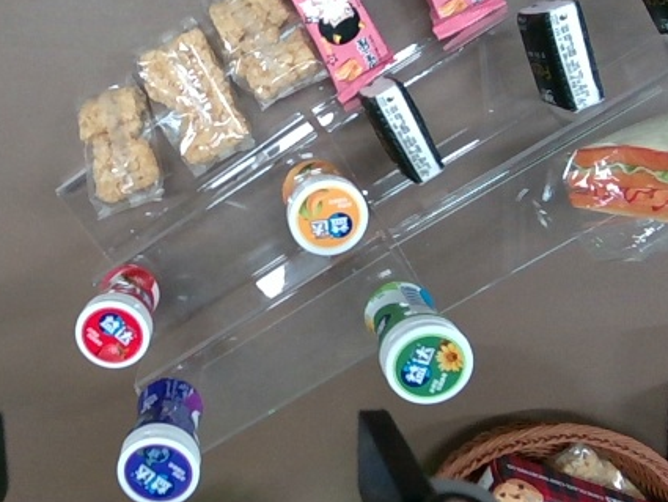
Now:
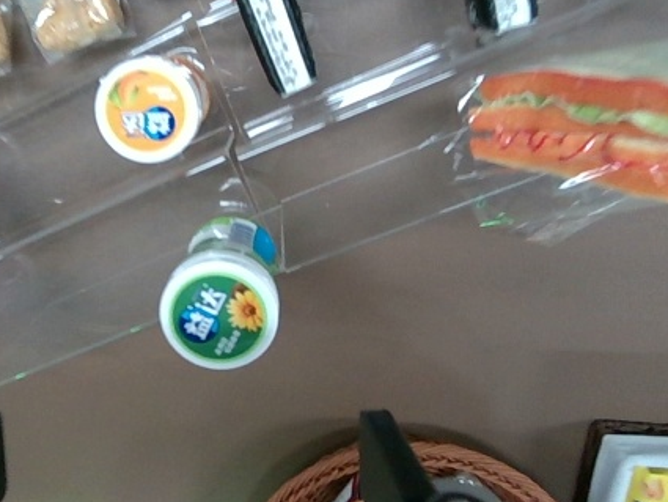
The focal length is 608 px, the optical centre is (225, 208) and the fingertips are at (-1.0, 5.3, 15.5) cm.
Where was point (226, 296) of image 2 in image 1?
[434, 350]
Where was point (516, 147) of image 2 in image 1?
[614, 200]
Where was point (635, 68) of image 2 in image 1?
out of view
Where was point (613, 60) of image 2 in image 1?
out of view
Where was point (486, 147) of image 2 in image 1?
[587, 200]
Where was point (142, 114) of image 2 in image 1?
[326, 220]
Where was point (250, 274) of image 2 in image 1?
[449, 331]
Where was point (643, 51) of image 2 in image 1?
out of view
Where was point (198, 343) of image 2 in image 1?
[416, 387]
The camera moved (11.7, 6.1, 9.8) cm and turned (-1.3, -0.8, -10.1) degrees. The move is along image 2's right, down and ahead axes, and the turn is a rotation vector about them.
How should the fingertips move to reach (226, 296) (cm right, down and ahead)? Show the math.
In image 1: (434, 350)
Lens distortion: small
Without the rotation = (434, 350) rotated by (1.3, 0.8, 10.1) degrees = (415, 371)
Parallax in x = 415 − 226 = 189 px
Pixels from centre = 415 − 225 = 190 px
Depth = (focal length × move right − pixels from centre × move ahead) ÷ parallax = (608 × 11.7 − 190 × 9.8) ÷ 189 = (7113.6 − 1862) ÷ 189 = 5251.6 ÷ 189 = 27.8 cm
Right of the camera = (x − centre x) × depth ÷ focal length = (226 − 225) × 27.8 ÷ 608 = 0.0 cm
Down from the camera = (y − centre y) × depth ÷ focal length = (296 − 208) × 27.8 ÷ 608 = 4.0 cm
From the fingertips = (right, down, depth) − fingertips = (0.0, 4.0, 27.8) − (-1.0, 5.3, 15.5) = (1.0, -1.3, 12.3) cm
Between the fingers? no
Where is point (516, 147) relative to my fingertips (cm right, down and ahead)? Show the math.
In image 1: (614, 200)
Lens distortion: small
Without the rotation = (614, 200) rotated by (1.3, 0.8, 10.1) degrees = (622, 256)
Parallax in y = 256 − 147 = 109 px
Pixels from centre = 256 − 208 = 48 px
Depth = (focal length × move down − pixels from centre × move ahead) ÷ parallax = (608 × 6.1 − 48 × 9.8) ÷ 109 = (3708.8 − 470.4) ÷ 109 = 3238.4 ÷ 109 = 29.7 cm
Right of the camera = (x − centre x) × depth ÷ focal length = (516 − 225) × 29.7 ÷ 608 = 14.2 cm
Down from the camera = (y − centre y) × depth ÷ focal length = (147 − 208) × 29.7 ÷ 608 = -3.0 cm
From the fingertips = (right, down, depth) − fingertips = (14.2, -3.0, 29.7) − (-1.0, 5.3, 15.5) = (15.2, -8.3, 14.2) cm
Between the fingers? no
